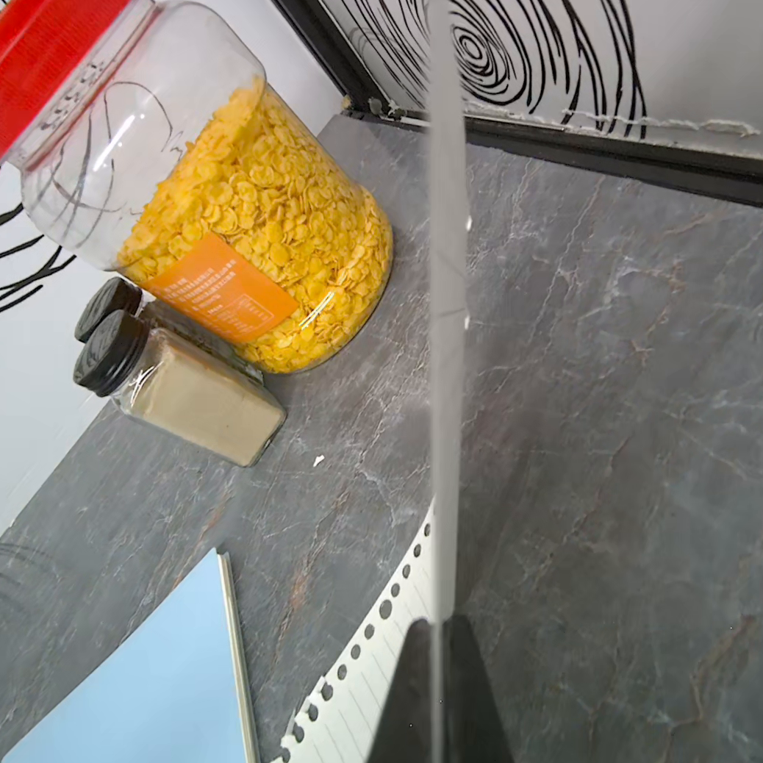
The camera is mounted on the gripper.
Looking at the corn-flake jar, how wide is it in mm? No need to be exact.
124 mm
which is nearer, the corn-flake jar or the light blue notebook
The corn-flake jar
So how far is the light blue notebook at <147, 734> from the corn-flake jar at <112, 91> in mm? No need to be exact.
294 mm
